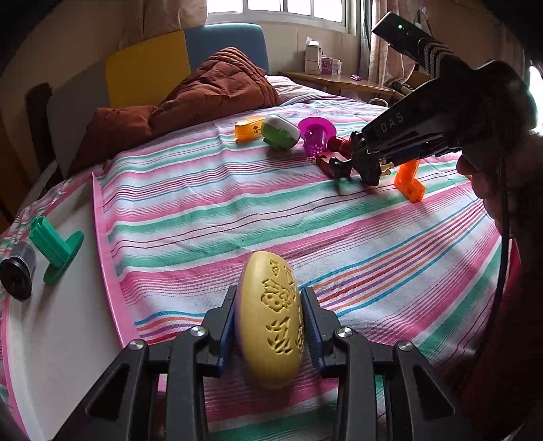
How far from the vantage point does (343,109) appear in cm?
43.3

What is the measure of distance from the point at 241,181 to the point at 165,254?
0.11 m

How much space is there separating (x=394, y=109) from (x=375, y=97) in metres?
1.23

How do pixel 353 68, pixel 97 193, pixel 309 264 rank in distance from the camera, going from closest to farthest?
pixel 309 264 → pixel 97 193 → pixel 353 68

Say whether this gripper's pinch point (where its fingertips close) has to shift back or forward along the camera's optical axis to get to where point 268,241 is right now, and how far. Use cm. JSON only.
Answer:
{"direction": "forward", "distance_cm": 3.5}

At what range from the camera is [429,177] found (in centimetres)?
24.2

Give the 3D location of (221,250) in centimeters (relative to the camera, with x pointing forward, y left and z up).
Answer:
(16.0, 3.8, -1.1)

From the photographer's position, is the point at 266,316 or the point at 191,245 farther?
the point at 191,245

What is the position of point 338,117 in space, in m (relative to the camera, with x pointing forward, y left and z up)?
(0.385, -0.152, 0.262)

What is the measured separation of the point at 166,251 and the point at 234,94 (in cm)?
39.9

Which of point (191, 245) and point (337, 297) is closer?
point (337, 297)

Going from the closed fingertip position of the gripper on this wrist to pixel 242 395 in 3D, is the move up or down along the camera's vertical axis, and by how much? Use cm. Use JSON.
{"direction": "down", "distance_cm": 5.0}

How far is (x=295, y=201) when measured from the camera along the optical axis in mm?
200

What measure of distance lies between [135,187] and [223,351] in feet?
0.79

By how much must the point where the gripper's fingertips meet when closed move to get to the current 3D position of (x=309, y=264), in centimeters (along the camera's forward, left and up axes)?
(1.9, -2.9, 1.5)

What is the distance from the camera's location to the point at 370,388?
46 mm

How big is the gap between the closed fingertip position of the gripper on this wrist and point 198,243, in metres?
0.07

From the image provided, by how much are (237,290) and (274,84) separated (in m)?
0.67

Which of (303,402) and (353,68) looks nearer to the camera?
(303,402)

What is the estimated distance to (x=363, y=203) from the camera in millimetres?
198

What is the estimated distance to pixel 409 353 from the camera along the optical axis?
2.27 inches

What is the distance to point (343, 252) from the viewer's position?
6.15 inches

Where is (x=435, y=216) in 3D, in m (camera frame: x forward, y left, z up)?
(0.184, -0.193, 0.024)

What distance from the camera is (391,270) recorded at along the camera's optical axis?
14.3 centimetres

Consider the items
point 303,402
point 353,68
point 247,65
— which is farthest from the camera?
point 353,68

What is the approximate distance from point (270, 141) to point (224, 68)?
0.38 metres

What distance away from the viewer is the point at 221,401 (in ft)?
0.28
